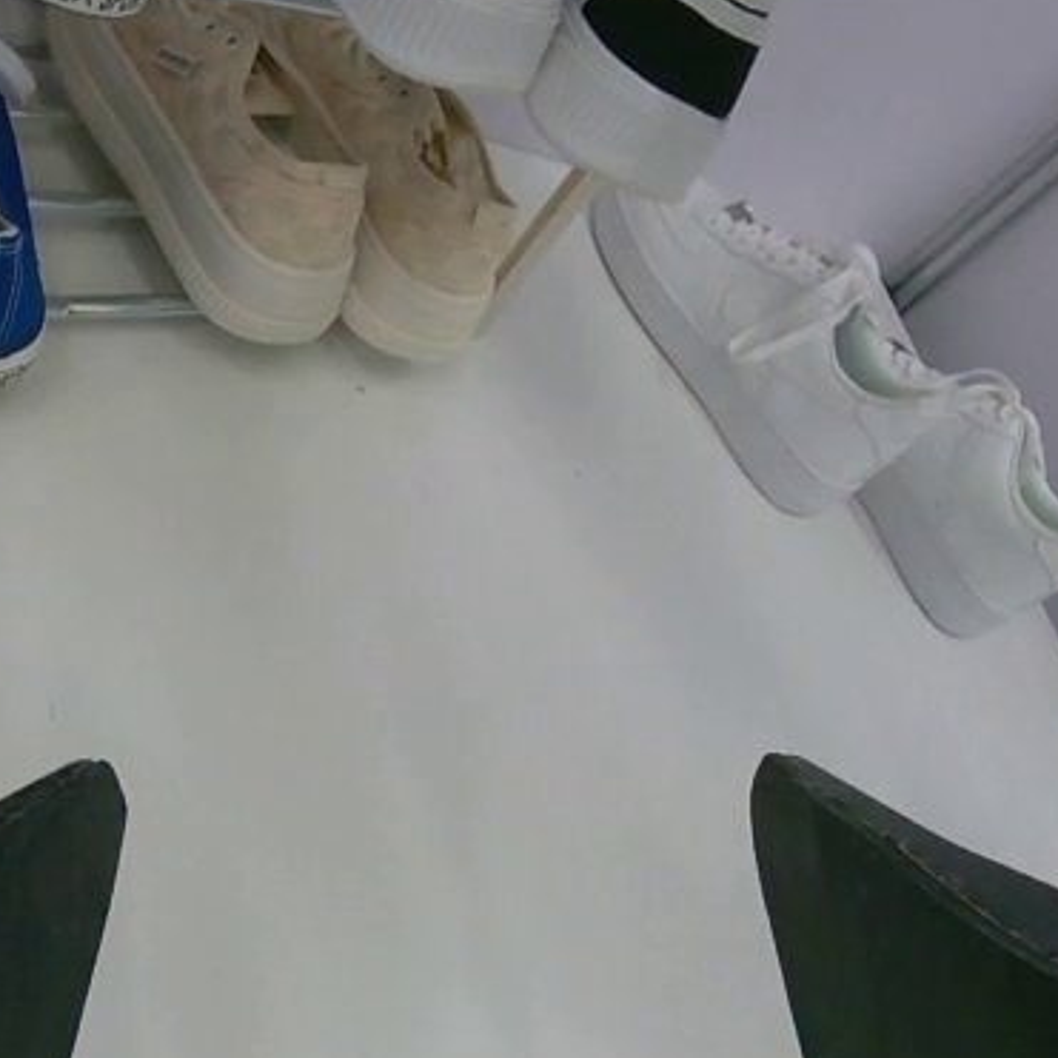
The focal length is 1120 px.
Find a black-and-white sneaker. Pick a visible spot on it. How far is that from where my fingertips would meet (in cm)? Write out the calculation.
Where the fingertips would meet: pixel (432, 787), depth ≈ 14.9 cm
Black-and-white sneaker: pixel (648, 64), depth ≈ 39.0 cm
Forward = object depth − fingertip depth = 39.0 − 14.9 = 24.1 cm
Right of the fingertips ≈ 7.8 cm
Down from the fingertips ≈ -22.3 cm
Total distance = √(forward² + right² + down²) = √(24.1² + 7.8² + (-22.3)²) = 33.7 cm
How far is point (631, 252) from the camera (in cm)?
75.0
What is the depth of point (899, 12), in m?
0.751
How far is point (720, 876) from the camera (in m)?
0.559
